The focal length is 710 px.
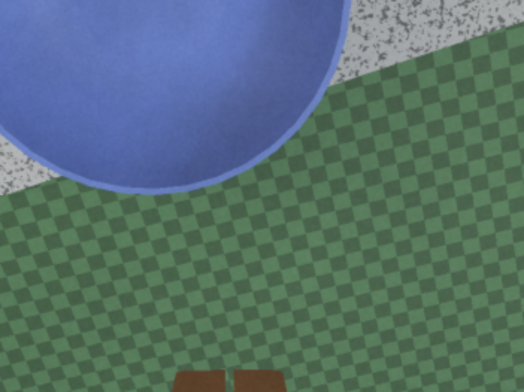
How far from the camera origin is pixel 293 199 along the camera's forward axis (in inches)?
14.52

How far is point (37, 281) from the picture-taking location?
1.237ft

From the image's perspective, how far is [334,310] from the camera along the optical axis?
1.306 ft

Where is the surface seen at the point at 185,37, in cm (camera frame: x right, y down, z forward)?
(-3.6, -7.4, 32.6)

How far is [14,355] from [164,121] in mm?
168

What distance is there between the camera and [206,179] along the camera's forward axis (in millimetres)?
312

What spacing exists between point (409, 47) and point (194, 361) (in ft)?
0.685

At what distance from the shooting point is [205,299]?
1.276 ft

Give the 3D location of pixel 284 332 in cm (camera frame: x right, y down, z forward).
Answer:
(1.2, 7.7, 40.2)

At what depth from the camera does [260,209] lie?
1.213 feet

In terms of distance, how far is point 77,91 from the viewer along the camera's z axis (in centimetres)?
32.4

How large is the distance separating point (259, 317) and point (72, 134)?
0.493 feet

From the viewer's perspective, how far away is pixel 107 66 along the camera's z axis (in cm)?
32.8

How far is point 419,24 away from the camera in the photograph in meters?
0.336

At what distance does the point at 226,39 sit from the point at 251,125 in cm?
4.4

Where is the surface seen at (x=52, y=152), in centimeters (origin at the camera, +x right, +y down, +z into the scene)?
(-9.2, -1.9, 30.7)
